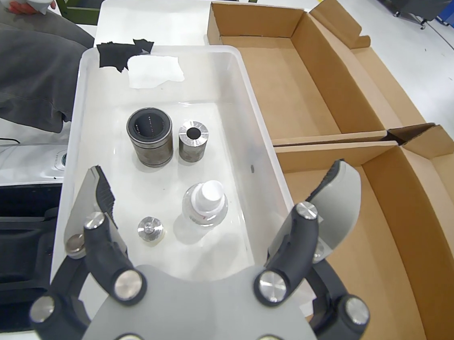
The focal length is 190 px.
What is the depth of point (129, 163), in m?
0.274
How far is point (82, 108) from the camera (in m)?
0.195
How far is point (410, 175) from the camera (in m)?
0.246
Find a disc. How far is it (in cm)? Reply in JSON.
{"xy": [150, 230], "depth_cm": 19.6}
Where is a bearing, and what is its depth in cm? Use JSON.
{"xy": [150, 143], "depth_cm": 21.5}
